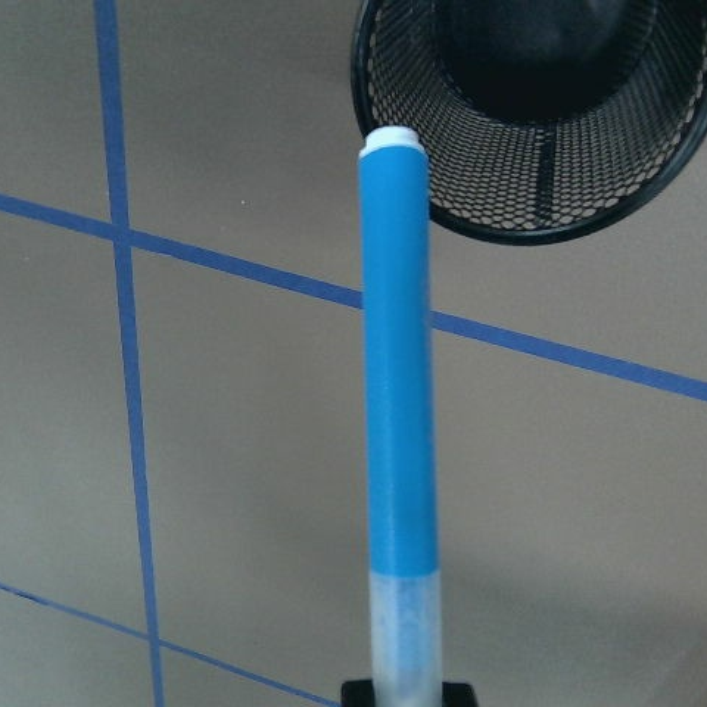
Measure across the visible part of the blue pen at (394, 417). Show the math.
True span: about 1.4 cm
Edge pixels: (365, 418), (433, 416)
Span in the image = sqrt((433 - 365)^2 + (418 - 416)^2) = 68 px
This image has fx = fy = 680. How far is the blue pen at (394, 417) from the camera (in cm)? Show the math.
Depth = focal length * true span / span in the image = 680 * 1.4 / 68 = 14.0 cm
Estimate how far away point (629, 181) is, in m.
0.186
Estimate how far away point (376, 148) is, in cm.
13.9
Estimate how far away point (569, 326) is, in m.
0.314
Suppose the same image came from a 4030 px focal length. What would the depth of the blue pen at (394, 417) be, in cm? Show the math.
Depth = focal length * true span / span in the image = 4030 * 1.4 / 68 = 83.0 cm
